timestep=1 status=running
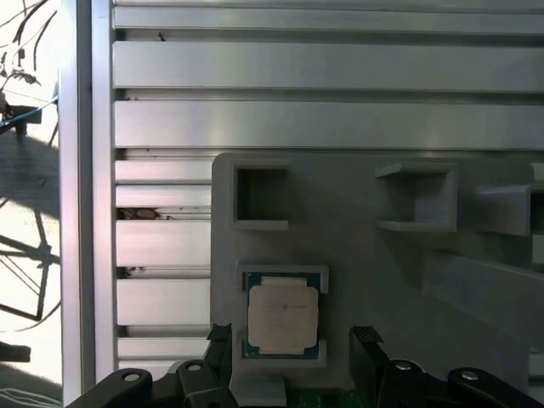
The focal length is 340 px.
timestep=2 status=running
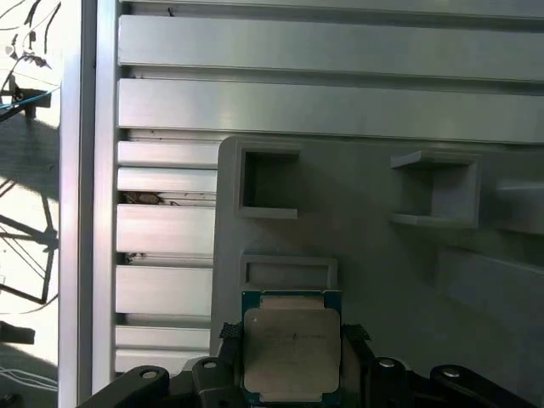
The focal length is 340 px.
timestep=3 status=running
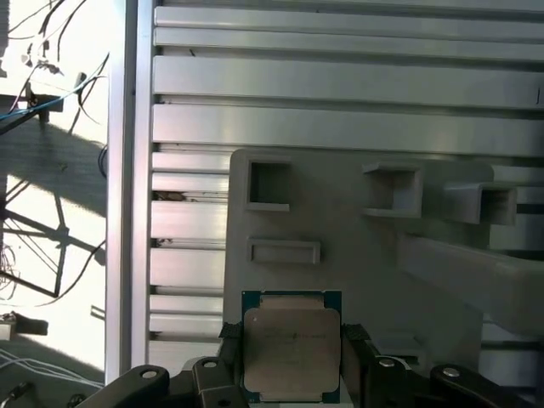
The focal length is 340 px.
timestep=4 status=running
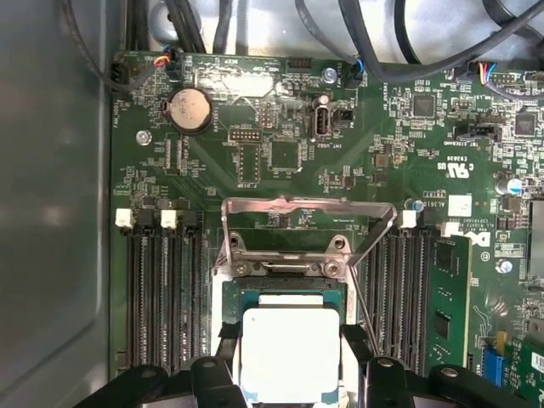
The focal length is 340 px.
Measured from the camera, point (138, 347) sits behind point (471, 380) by 0.078 m.
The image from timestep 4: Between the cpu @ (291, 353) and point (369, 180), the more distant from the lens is point (369, 180).
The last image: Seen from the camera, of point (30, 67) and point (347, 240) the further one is point (347, 240).
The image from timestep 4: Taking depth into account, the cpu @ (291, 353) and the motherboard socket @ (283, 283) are 0.030 m apart.
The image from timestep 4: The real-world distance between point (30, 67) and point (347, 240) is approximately 0.153 m.
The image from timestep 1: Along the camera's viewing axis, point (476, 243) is 0.226 m out.
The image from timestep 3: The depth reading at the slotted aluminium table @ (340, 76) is 0.276 m.
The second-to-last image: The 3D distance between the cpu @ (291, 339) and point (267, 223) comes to 0.138 m.
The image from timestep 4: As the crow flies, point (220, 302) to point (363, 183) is 0.098 m.
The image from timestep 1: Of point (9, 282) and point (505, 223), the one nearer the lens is point (505, 223).
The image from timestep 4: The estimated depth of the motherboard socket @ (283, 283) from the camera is 0.153 m.
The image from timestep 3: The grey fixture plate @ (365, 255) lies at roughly 0.276 m from the camera.
